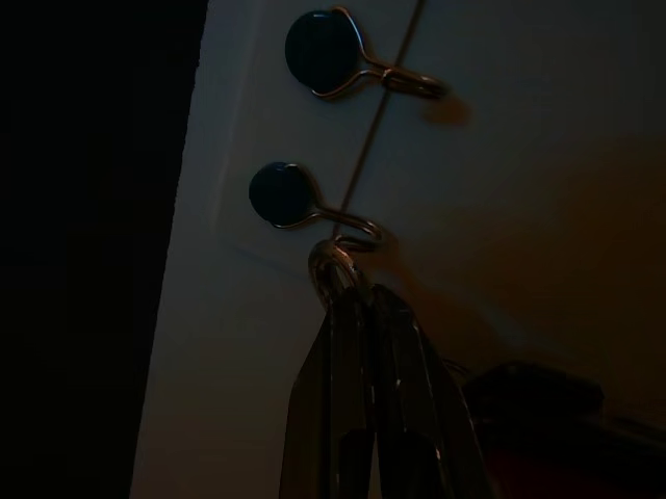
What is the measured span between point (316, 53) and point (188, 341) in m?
0.117

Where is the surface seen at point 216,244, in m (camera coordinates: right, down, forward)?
(-0.041, -0.002, 0.144)

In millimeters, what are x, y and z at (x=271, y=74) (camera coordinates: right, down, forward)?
(-19, -51, 121)

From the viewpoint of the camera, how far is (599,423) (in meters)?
0.100

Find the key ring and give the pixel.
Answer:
(330, 265)

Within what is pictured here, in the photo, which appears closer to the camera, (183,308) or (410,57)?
(410,57)

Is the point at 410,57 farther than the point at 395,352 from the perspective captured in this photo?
Yes

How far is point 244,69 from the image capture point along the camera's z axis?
0.122m

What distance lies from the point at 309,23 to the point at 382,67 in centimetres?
2.3

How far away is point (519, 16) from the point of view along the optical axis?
99mm

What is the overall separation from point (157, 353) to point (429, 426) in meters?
0.141

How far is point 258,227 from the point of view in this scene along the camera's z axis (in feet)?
0.447

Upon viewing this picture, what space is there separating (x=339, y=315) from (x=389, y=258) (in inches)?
1.48

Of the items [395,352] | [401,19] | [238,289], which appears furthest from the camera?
[238,289]

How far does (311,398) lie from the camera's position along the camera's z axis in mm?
72

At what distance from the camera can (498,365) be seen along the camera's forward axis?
0.115 m

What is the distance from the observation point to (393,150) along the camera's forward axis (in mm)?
117

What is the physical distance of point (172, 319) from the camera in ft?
0.540
